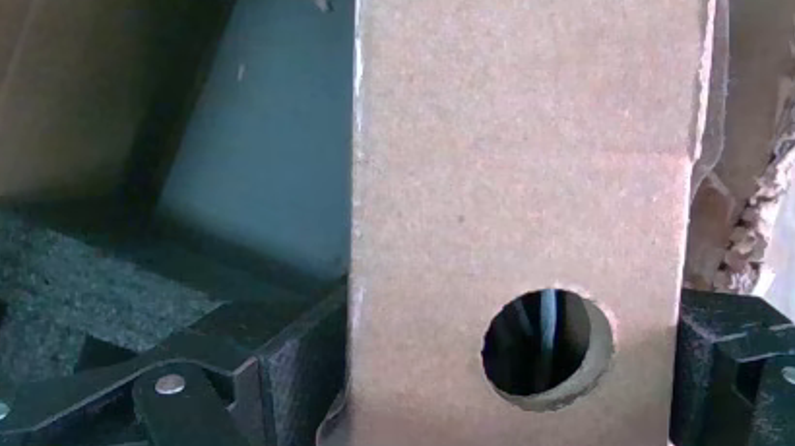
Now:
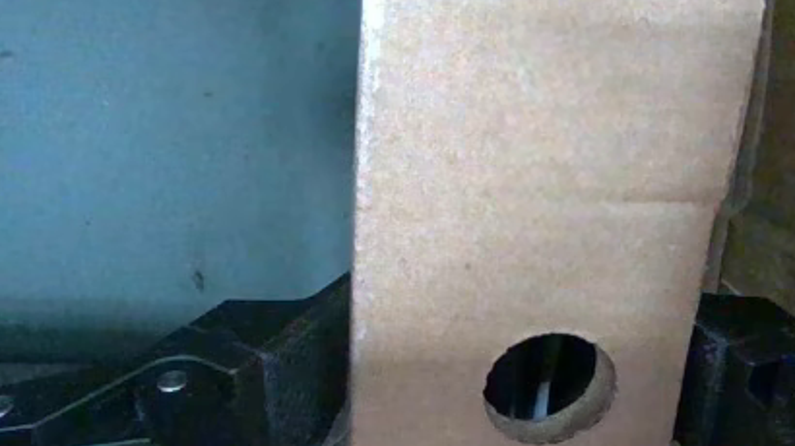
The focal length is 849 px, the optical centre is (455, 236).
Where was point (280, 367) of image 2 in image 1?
on the gripper
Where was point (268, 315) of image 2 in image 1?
on the gripper
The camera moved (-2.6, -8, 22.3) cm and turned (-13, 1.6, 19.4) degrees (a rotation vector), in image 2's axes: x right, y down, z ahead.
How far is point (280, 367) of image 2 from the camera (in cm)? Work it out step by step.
Match in image 1: it moves with the camera, so can't triangulate
Depth by eye ≈ 12.0 cm
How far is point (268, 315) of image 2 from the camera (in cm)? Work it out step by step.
Match in image 1: it moves with the camera, so can't triangulate
Depth by eye ≈ 13.1 cm
